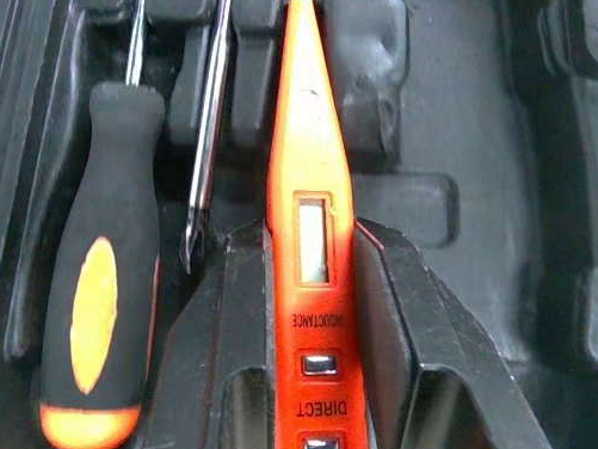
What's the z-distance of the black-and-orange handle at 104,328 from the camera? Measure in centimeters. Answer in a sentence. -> The camera is separated from the black-and-orange handle at 104,328 by 9.1 centimeters.
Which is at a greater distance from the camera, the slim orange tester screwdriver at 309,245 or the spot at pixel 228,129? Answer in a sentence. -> Between the slim orange tester screwdriver at 309,245 and the spot at pixel 228,129, the object deeper in the scene is the spot at pixel 228,129.
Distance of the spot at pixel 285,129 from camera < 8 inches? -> yes
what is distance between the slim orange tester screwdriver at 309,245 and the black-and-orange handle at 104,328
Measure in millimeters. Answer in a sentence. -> As the crow flies, the slim orange tester screwdriver at 309,245 to the black-and-orange handle at 104,328 is 45 millimeters.
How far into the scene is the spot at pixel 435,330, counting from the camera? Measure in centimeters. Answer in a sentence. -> The z-distance from the camera to the spot at pixel 435,330 is 6.5 centimeters.
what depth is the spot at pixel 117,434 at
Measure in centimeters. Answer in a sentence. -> The spot at pixel 117,434 is at a depth of 9.1 centimeters.
